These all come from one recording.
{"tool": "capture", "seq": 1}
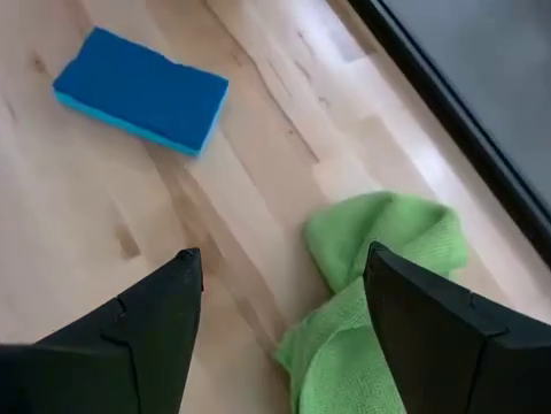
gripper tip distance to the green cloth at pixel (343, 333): 0.11 m.
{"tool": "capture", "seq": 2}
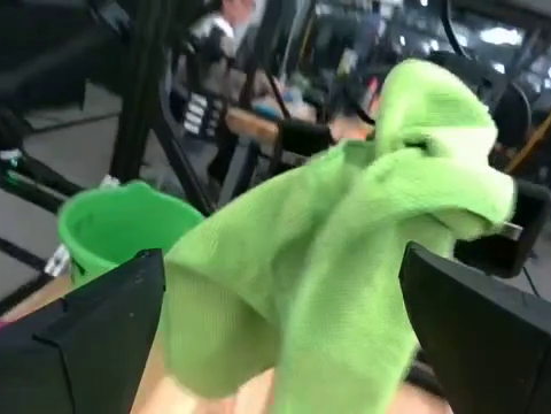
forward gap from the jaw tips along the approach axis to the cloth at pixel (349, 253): 0.04 m.
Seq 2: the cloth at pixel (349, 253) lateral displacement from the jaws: 0.03 m to the right.
